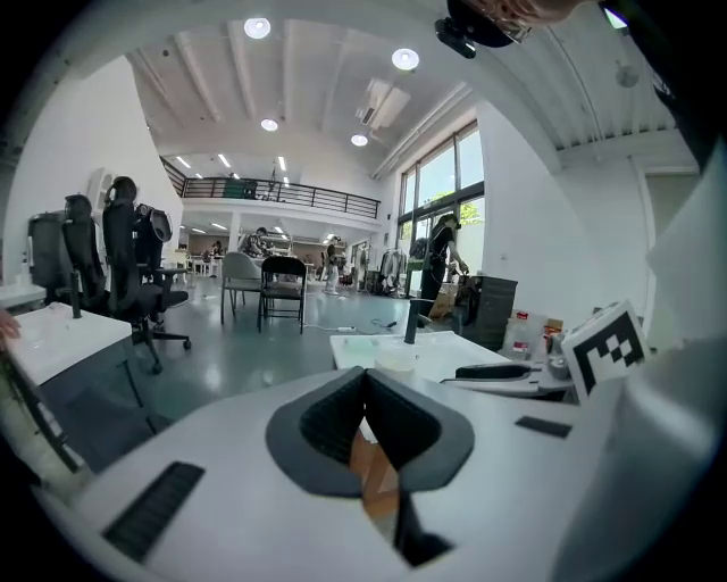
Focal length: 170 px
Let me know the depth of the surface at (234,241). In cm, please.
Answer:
451.8 centimetres, roughly.
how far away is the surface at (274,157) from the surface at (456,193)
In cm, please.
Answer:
They're about 562.3 centimetres apart.
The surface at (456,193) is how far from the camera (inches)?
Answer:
It's 125.6 inches away.
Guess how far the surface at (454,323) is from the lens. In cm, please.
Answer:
I'd estimate 209.2 centimetres.
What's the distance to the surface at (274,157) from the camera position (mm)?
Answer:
Estimated at 4496 millimetres.
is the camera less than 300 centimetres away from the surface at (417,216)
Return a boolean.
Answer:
False
